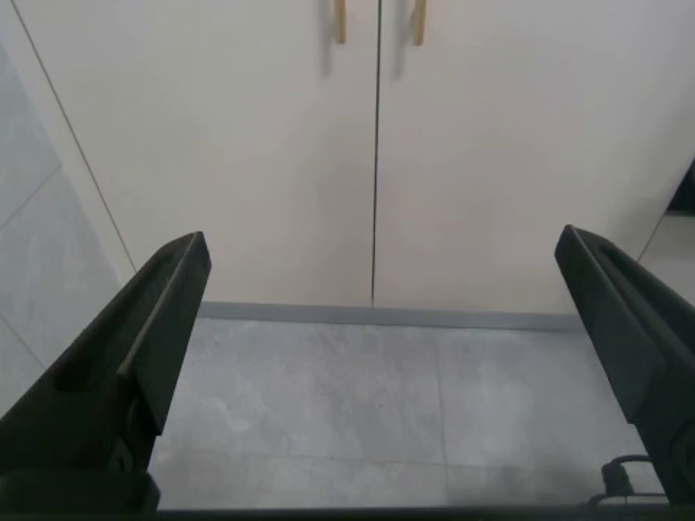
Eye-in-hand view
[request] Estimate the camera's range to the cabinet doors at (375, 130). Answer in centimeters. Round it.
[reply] Around 61 cm.
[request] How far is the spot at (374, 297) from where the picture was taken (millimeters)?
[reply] Around 829 mm.
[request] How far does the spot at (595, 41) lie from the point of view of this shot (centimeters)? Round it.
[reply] Around 51 cm.
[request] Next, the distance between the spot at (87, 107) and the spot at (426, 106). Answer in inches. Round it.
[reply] Around 17 in.
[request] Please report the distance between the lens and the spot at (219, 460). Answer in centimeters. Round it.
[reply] Around 79 cm.
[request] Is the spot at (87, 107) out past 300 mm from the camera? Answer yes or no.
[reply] Yes.
